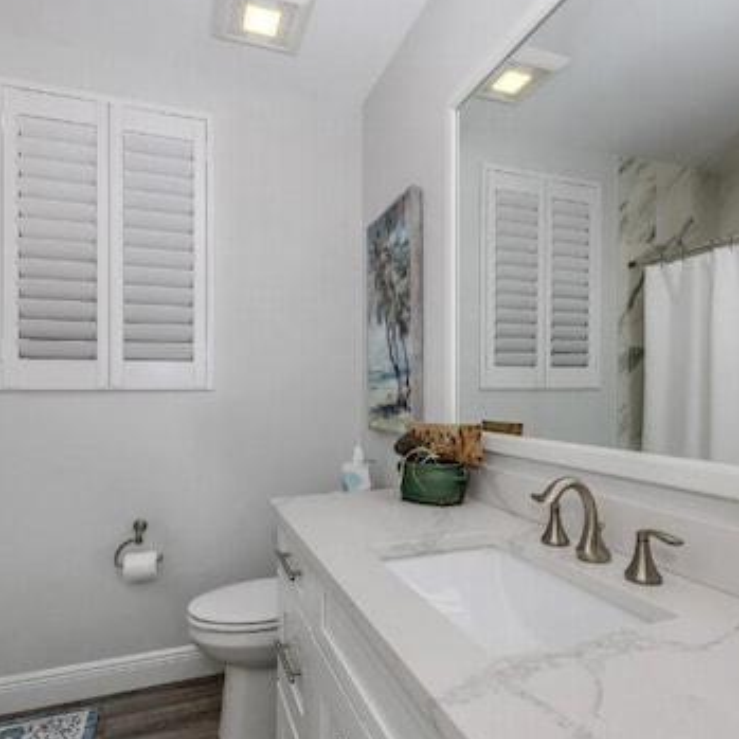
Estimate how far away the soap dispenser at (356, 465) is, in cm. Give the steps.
Opposite edges: (356, 445), (362, 491)
Physical size ≈ 16.3 cm
Apparent size = √((362 − 356)² + (491 − 445)²) = 46 px
Focal length ≈ 510 px
Distance from the camera = focal length × physical size ÷ apparent size = 510 × 16.3 ÷ 46 = 180.7 cm
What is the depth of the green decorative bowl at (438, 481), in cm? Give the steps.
Opposite edges: (399, 481), (468, 481)
Physical size ≈ 18.4 cm
Apparent size = 468 − 399 = 69 px
Distance from the camera = focal length × physical size ÷ apparent size = 510 × 18.4 ÷ 69 = 136.0 cm
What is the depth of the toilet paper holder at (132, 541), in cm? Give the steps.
Opposite edges: (146, 518), (116, 566)
Physical size ≈ 21.1 cm
Apparent size = √((146 − 116)² + (566 − 518)²) = 57 px
Distance from the camera = focal length × physical size ÷ apparent size = 510 × 21.1 ÷ 57 = 188.8 cm
